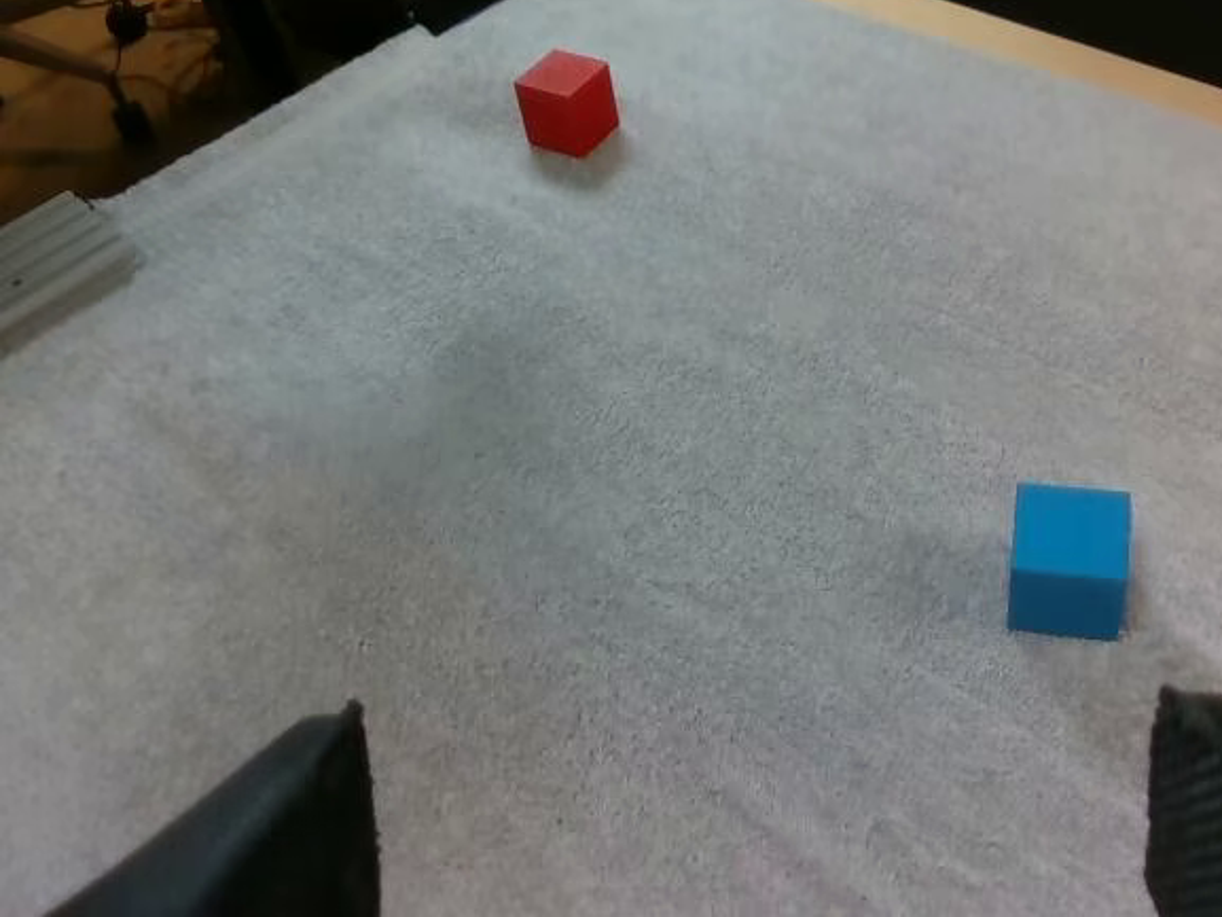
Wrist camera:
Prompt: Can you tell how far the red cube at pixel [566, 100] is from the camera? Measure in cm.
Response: About 70.1 cm.

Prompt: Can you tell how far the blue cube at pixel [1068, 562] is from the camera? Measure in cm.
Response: About 45.8 cm.

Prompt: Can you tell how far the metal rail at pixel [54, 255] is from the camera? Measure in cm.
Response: About 69.3 cm.

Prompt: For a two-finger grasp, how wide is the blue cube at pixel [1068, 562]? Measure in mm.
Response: About 41 mm.

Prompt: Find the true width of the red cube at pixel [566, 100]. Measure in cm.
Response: About 5.3 cm.

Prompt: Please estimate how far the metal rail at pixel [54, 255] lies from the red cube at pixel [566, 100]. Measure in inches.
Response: About 11.2 in.

